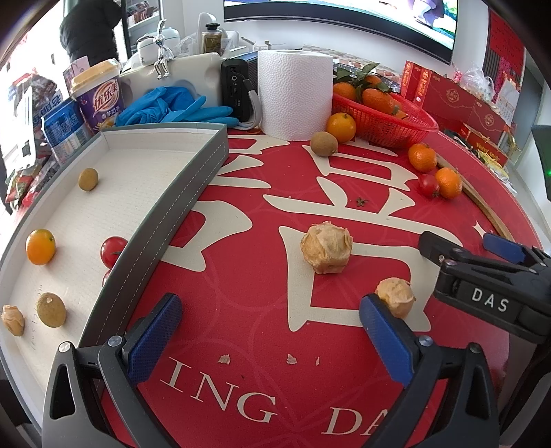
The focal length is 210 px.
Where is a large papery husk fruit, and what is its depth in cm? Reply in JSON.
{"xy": [326, 247], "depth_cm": 10.8}
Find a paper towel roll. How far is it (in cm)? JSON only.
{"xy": [295, 93], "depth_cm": 17.0}
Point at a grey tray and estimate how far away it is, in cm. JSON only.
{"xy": [193, 193], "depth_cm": 14.9}
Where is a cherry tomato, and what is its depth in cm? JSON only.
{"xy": [113, 252], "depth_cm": 10.7}
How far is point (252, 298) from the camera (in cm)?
11.5
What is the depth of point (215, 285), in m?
0.120
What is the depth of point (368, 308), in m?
0.096
